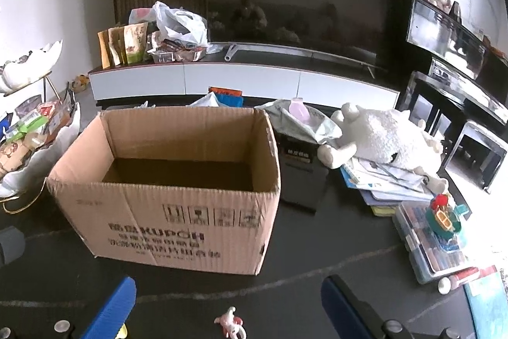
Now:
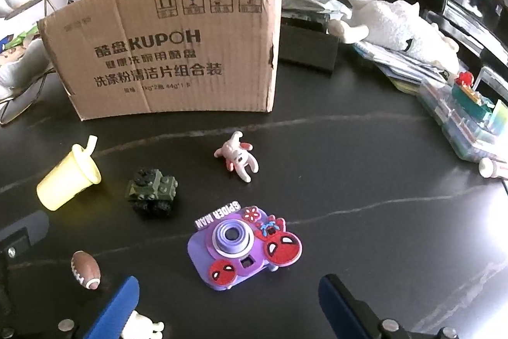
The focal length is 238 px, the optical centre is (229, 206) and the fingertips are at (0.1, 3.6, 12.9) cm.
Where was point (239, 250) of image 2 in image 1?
out of view
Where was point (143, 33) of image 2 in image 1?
[153, 227]
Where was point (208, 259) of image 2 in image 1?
out of view
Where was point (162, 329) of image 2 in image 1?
out of view
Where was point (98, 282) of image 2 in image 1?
out of view
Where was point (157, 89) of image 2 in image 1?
[165, 257]
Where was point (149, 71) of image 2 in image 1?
[158, 247]
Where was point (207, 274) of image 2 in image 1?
out of view
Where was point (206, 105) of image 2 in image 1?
[205, 269]
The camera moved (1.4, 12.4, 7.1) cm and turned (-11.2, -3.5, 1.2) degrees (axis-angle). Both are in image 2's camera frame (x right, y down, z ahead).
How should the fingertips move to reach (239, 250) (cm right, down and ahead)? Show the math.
Same point in image 1: out of view, so can't triangulate
Depth ~ 13.5 cm
Right of the camera = (x - centre x) * depth / focal length = (239 - 229) * 13.5 / 238 = 0.6 cm
Down from the camera = (y - centre y) * depth / focal length = (250 - 206) * 13.5 / 238 = 2.5 cm
Offset = (right, down, depth) - fingertips = (0.6, 2.5, 13.5) - (0.1, 3.6, 12.9) = (0.5, -1.1, 0.6) cm
Between the fingers? maybe
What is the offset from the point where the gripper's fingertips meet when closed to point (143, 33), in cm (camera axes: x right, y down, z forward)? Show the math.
Same point in image 1: (153, 227)
Lens distortion: too large to triangulate
Depth ~ 15.3 cm
Right of the camera ~ -7.3 cm
Down from the camera ~ -14.7 cm
Offset = (right, down, depth) - fingertips = (-7.3, -14.7, 15.3) - (0.1, 3.6, 12.9) = (-7.4, -18.3, 2.4) cm
Between the fingers? no
